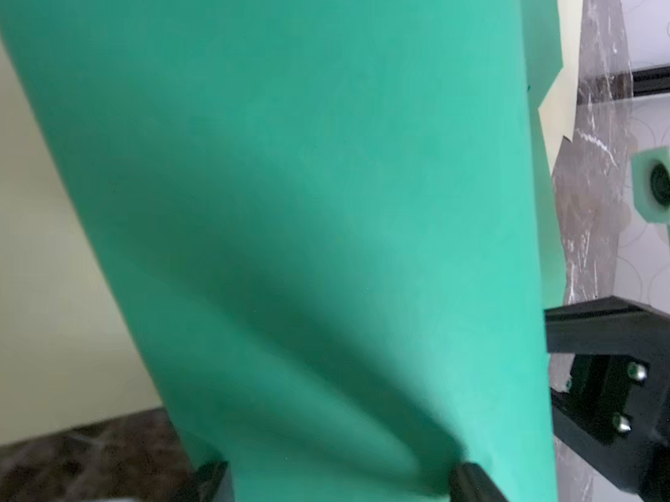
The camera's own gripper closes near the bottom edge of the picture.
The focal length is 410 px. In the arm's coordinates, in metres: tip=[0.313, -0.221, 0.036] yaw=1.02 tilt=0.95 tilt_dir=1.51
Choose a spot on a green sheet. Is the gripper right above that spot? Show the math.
Green sheet: pixel (337, 55)
Spot straight below the gripper: (303, 463)
Gap right in the picture ≈ -0.007 m, ignoring height (the point only appears right of the landing spot because of the viewpoint)
Gap up in the picture ≈ 0.086 m
Picture right, in the arm's axes = (cos(yaw), sin(yaw)) = (cos(1.02), sin(1.02)) = (0.523, 0.852)
Picture up, in the arm's axes = (-sin(yaw), cos(yaw)) = (-0.852, 0.523)
Move = gap right * picture right + gap up * picture up = -0.007 * (0.523, 0.852) + 0.086 * (-0.852, 0.523) = (-0.077, 0.039) m
New position = tip + move = (0.313, -0.221) + (-0.077, 0.039) = (0.236, -0.182) m
Distance to move = sqrt((-0.077)^2 + 0.039^2) = 0.086 m
Lined up (within 0.02 m)? 0.086 >= 0.02, so no
